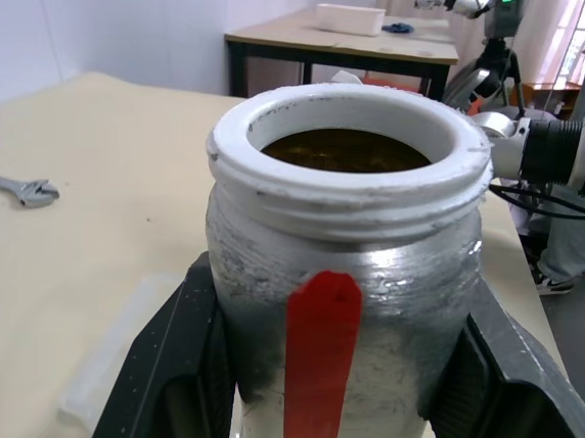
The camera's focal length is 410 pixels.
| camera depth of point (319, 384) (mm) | 60 |
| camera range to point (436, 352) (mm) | 61 |
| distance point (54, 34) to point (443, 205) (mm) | 870 |
